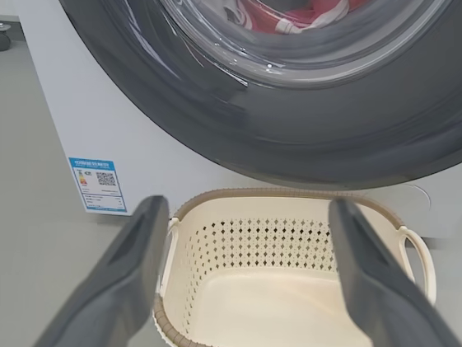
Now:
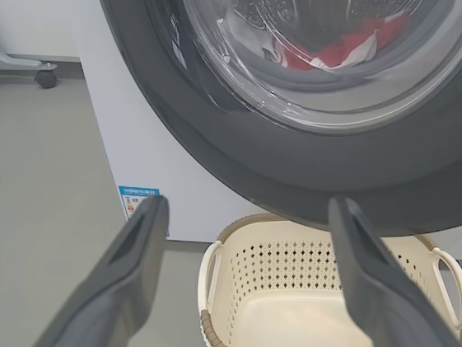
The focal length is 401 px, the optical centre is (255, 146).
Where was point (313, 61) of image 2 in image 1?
[280, 22]
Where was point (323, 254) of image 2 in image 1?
[288, 232]
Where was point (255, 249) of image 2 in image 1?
[217, 226]
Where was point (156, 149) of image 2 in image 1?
[109, 119]
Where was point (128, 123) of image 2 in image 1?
[77, 89]
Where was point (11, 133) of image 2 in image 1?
out of view
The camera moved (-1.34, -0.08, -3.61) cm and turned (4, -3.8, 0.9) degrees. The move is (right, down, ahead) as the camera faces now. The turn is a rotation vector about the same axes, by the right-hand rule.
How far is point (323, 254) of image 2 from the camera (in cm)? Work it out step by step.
Same point in image 1: (288, 232)
Lens distortion: small
Without the rotation = (288, 232) rotated by (-4, 3.8, -0.9) degrees = (317, 262)
Shift in y = 262 - 254 = 8 px, too small to triangulate
Depth ~ 54.3 cm
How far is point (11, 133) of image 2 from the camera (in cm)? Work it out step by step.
Same point in image 1: out of view, so can't triangulate
Depth ~ 97.2 cm
